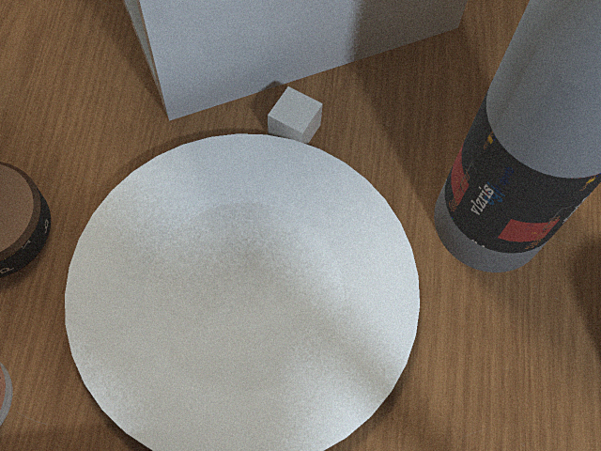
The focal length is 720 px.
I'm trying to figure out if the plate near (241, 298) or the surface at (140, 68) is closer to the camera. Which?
The plate near (241, 298) is the nearer one.
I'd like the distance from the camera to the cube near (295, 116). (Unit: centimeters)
56.7cm or so.
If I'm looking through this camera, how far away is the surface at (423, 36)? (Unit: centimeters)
About 63.7cm from the camera.
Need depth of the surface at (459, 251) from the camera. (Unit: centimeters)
The depth is 54.4cm.
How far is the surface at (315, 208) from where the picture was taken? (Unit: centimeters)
That's 56.1cm.
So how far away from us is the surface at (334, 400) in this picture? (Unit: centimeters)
Close to 49.7cm.
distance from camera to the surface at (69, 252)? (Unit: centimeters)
54.9cm.
